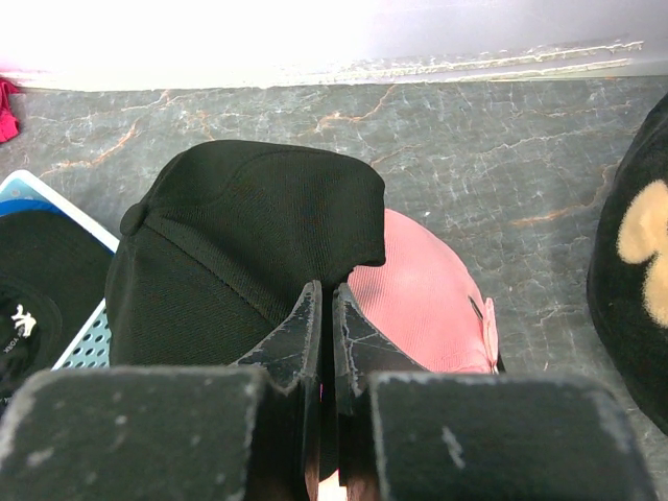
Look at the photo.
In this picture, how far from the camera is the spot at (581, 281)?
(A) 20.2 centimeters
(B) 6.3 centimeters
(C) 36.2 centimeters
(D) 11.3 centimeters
(C) 36.2 centimeters
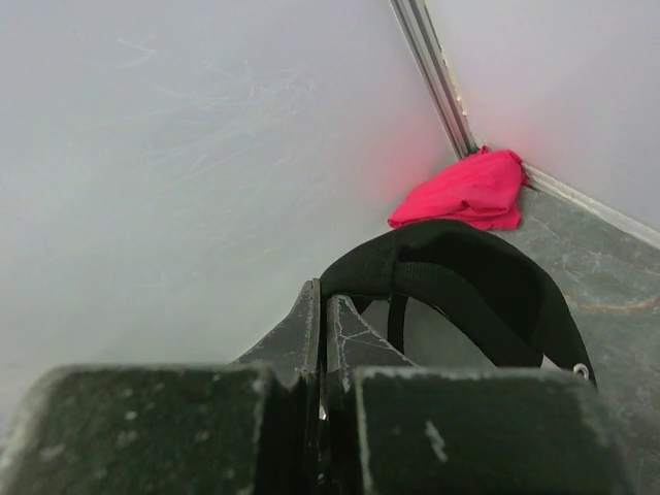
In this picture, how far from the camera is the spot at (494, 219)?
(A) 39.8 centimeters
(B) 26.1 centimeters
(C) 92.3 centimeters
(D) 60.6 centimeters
(D) 60.6 centimeters
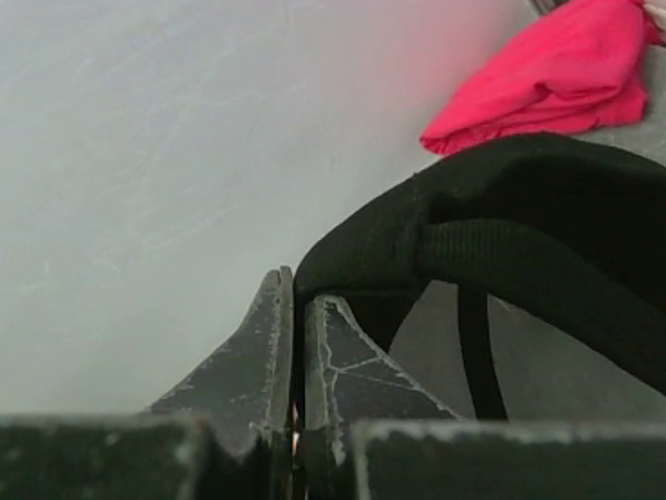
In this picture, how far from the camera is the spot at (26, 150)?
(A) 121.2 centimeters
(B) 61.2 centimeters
(B) 61.2 centimeters
